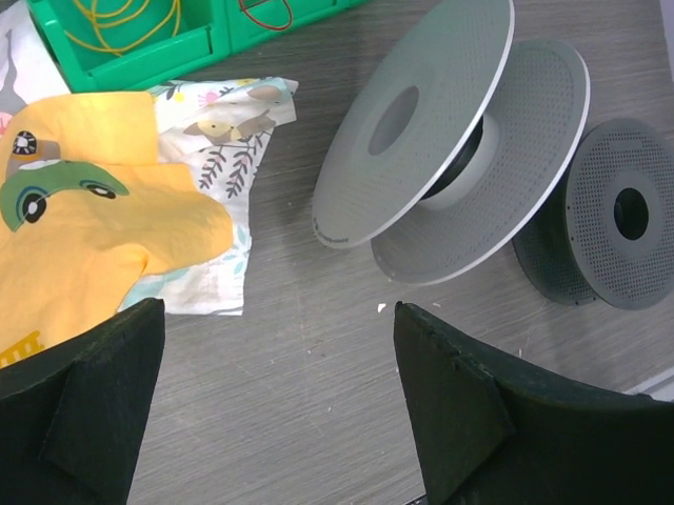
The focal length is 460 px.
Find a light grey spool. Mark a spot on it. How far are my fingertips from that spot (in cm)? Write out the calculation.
Where the fingertips would meet: at (277, 310), depth ~ 14.9 cm
Light grey spool: at (435, 244), depth ~ 32.2 cm
Forward = object depth - fingertip depth = 32.2 - 14.9 = 17.3 cm
Right of the fingertips ~ 10.9 cm
Down from the fingertips ~ -2.5 cm
Distance = sqrt(forward**2 + right**2 + down**2) = sqrt(17.3**2 + 10.9**2 + (-2.5)**2) = 20.6 cm
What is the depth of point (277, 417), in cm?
39.2
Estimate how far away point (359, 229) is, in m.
0.285
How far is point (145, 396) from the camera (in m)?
0.129
